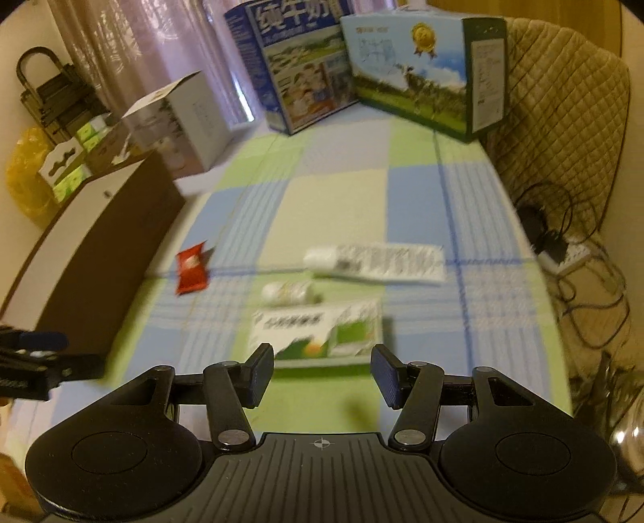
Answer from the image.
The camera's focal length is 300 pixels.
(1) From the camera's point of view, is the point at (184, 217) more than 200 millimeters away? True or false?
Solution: true
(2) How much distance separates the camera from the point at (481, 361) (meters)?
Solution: 0.217
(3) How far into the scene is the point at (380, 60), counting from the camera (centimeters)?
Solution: 41.1
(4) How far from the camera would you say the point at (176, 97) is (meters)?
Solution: 0.409
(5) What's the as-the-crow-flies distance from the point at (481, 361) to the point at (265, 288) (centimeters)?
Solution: 20.8
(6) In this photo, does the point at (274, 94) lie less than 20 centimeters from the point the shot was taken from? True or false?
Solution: false
